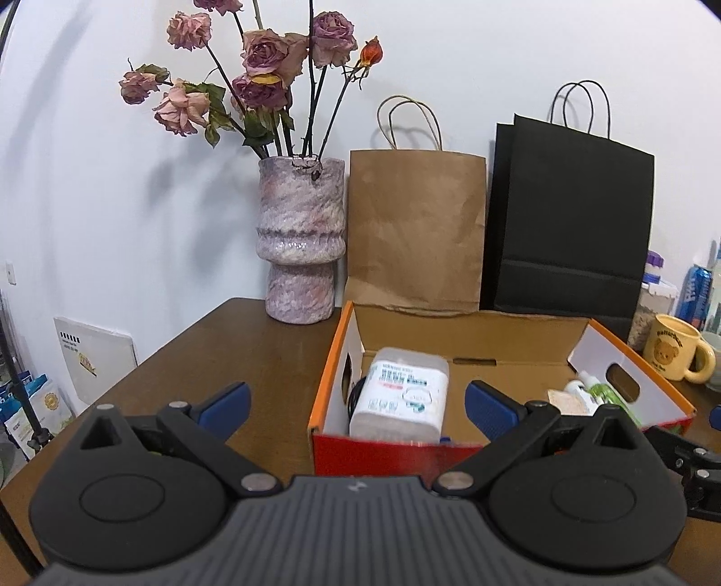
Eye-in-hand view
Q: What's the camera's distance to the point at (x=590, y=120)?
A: 41.3 cm
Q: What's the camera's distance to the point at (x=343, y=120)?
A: 50.7 cm
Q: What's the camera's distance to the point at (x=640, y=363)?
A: 27.3 cm
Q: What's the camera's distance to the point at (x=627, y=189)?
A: 36.1 cm
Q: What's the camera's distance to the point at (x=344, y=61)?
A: 33.4 cm
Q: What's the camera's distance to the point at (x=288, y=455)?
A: 25.6 cm
